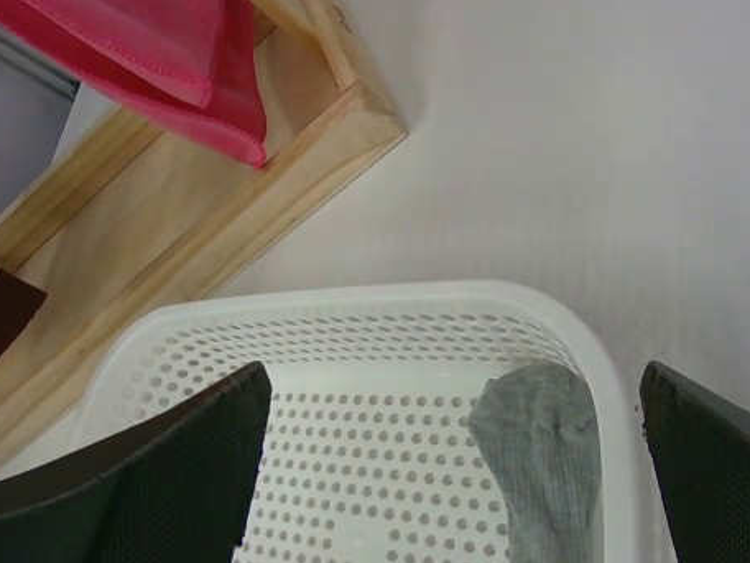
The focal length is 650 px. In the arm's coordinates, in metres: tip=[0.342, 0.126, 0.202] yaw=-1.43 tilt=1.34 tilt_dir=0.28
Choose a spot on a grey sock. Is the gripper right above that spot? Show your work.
Grey sock: at (532, 425)
Where the gripper would land: (600, 451)
Gap right in the picture ≈ -0.051 m
Gap up in the picture ≈ 0.026 m
Picture right, in the arm's axes = (cos(yaw), sin(yaw)) = (cos(-1.43), sin(-1.43)) = (0.140, -0.990)
Picture up, in the arm's axes = (-sin(yaw), cos(yaw)) = (0.990, 0.140)
Move = gap right * picture right + gap up * picture up = -0.051 * (0.140, -0.990) + 0.026 * (0.990, 0.140) = (0.019, 0.054) m
Target = tip + move = (0.342, 0.126) + (0.019, 0.054) = (0.361, 0.180) m
Length of the move = sqrt(0.019^2 + 0.054^2) = 0.057 m
Lined up (within 0.02 m)? 0.057 >= 0.02, so no
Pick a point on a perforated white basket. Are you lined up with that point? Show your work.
Perforated white basket: at (370, 562)
Where the gripper would land: (600, 451)
Gap right in the picture ≈ -0.163 m
Gap up in the picture ≈ -0.031 m
Picture right, in the arm's axes = (cos(yaw), sin(yaw)) = (cos(-1.43), sin(-1.43)) = (0.140, -0.990)
Picture up, in the arm's axes = (-sin(yaw), cos(yaw)) = (0.990, 0.140)
Move = gap right * picture right + gap up * picture up = -0.163 * (0.140, -0.990) + (-0.031) * (0.990, 0.140) = (-0.054, 0.157) m
Target = tip + move = (0.342, 0.126) + (-0.054, 0.157) = (0.288, 0.283) m
Length of the move = sqrt((-0.054)^2 + 0.157^2) = 0.166 m
Lined up (within 0.02 m)? 0.166 >= 0.02, so no
